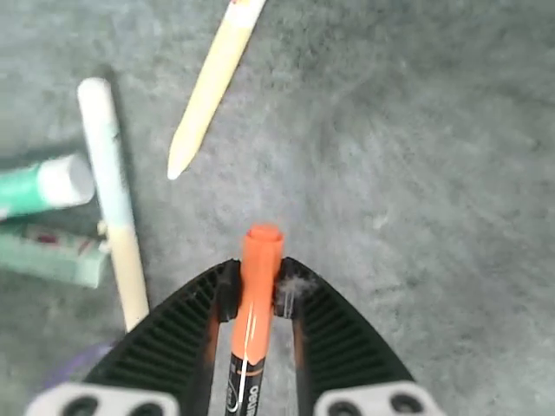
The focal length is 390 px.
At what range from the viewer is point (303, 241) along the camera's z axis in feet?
0.635

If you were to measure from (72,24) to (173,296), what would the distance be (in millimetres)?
119

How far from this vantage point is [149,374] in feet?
0.266

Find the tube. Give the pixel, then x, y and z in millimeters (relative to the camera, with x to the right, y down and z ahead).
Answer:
(42, 186), at (-102, -9, 164)

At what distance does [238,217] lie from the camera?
0.188 metres

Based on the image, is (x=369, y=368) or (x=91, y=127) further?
(x=91, y=127)

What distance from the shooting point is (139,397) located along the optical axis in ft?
0.237

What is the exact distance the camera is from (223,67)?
0.153m

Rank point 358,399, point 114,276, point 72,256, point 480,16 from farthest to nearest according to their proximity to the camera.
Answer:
1. point 114,276
2. point 72,256
3. point 480,16
4. point 358,399

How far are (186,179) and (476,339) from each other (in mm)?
179

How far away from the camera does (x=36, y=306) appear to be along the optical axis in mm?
211

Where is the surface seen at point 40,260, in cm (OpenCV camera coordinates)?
(-11.3, 2.4, 18.0)

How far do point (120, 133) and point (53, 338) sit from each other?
130mm

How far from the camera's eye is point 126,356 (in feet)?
0.277

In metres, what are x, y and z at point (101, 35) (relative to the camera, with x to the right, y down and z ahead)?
(-0.072, -0.068, 0.154)

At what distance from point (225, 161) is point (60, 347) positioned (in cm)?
15.0

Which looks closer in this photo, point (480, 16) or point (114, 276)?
point (480, 16)

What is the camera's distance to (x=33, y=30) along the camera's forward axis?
0.154 metres
